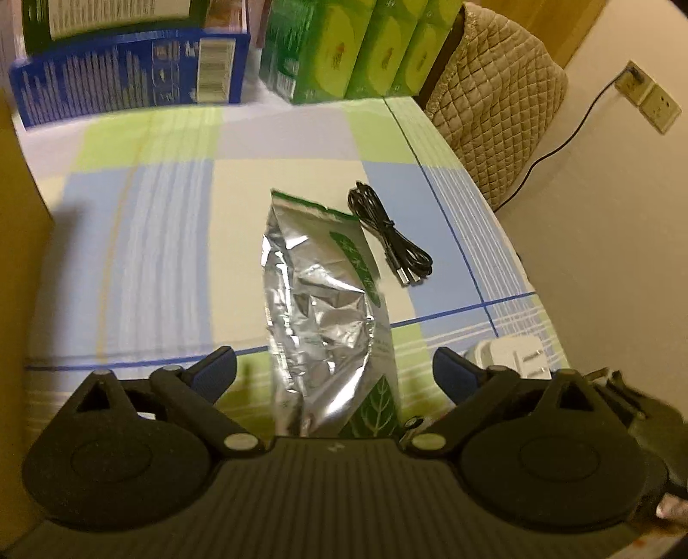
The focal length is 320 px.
I wonder if the checked cloth seen at (171,214) is further away from the camera than the spot at pixel (490,380).
(A) Yes
(B) No
(A) Yes
I wonder if the spot at pixel (164,261) is further away from the camera than the spot at pixel (295,73).
(A) Yes
(B) No
(B) No
I wonder if the spot at pixel (204,176) is further away from the camera than the spot at pixel (409,65).
(A) Yes
(B) No
(B) No
